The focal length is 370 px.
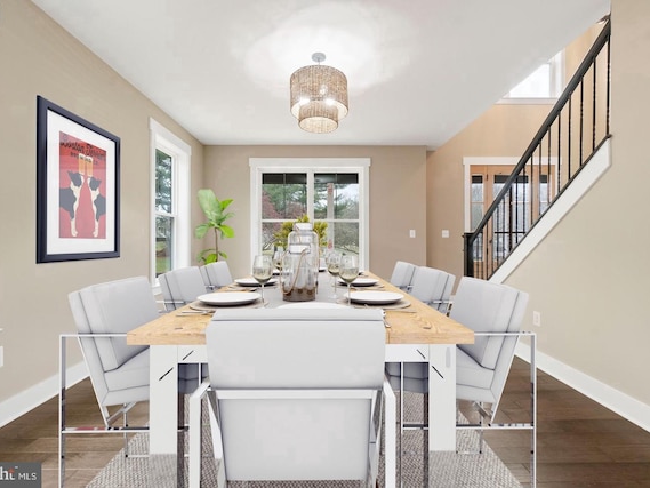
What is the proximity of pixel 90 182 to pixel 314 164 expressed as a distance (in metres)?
3.42

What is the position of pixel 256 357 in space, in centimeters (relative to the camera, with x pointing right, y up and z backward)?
(-16, -27, -90)

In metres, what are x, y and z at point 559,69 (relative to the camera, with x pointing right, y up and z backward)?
(3.65, 2.73, -5.82)

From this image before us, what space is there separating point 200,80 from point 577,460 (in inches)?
154

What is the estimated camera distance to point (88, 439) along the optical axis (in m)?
1.98

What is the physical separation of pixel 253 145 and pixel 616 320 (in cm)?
505

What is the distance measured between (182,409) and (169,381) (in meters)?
0.25

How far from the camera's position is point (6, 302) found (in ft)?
7.38

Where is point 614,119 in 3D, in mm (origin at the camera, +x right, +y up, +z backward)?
(1895, 816, -2442)

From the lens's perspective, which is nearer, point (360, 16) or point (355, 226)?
point (360, 16)

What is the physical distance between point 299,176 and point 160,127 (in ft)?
7.60

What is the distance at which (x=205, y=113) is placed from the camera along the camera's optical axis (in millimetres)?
4461

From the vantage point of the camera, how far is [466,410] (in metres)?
2.32

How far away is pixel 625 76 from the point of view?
93.0 inches

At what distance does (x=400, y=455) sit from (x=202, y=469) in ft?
2.92

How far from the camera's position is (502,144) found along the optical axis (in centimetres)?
600

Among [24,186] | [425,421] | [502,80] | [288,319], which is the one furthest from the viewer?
[502,80]

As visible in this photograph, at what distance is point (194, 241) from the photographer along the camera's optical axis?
5586 millimetres

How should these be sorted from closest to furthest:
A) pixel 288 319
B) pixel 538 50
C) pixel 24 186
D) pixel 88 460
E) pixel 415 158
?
pixel 288 319 → pixel 88 460 → pixel 24 186 → pixel 538 50 → pixel 415 158

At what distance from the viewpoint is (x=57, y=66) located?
2683 millimetres

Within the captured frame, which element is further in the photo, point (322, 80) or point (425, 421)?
point (322, 80)

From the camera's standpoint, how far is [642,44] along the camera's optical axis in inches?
87.3

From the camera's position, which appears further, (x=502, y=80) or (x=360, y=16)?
(x=502, y=80)
